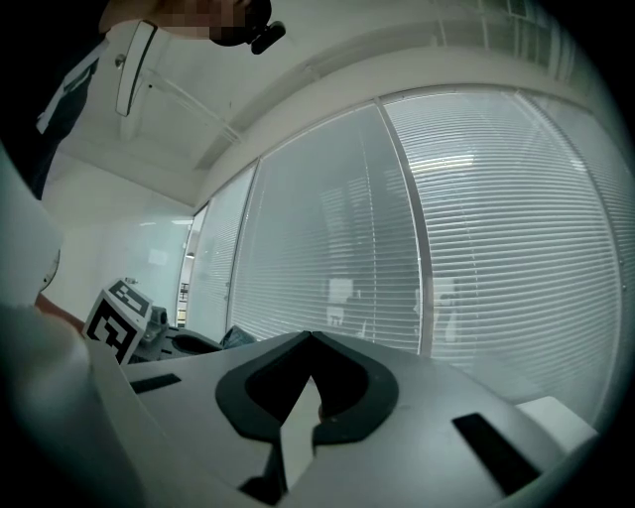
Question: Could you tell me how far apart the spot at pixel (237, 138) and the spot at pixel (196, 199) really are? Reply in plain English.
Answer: The direct distance between the spot at pixel (237, 138) and the spot at pixel (196, 199) works out to 1.193m.

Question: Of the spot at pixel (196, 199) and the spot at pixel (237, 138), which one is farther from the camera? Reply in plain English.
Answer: When the spot at pixel (237, 138) and the spot at pixel (196, 199) are compared by camera distance, the farther is the spot at pixel (196, 199).

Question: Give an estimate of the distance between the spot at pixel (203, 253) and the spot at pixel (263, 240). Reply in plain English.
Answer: The spot at pixel (203, 253) and the spot at pixel (263, 240) are 0.939m apart.

